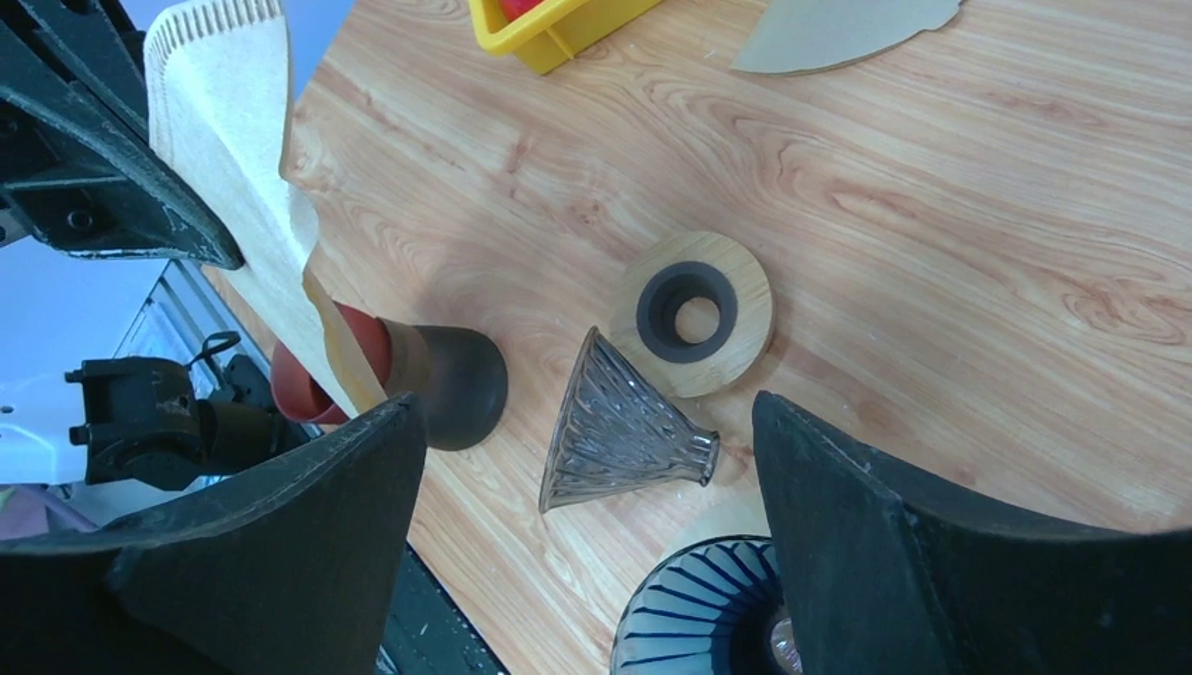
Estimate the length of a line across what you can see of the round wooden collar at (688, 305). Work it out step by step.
True size ≈ 9.6 cm
Opposite edges: (639, 256), (749, 366)
Size in the image = √((749 − 639)² + (366 − 256)²) = 156 px
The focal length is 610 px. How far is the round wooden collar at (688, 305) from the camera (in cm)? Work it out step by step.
Depth = focal length × true size / size in the image = 610 × 9.6 / 156 = 37.5 cm
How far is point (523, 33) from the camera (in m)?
0.416
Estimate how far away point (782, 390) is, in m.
0.341
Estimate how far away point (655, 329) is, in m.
0.362
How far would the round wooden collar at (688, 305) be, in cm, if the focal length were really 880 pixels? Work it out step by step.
Depth = focal length × true size / size in the image = 880 × 9.6 / 156 = 54.2 cm
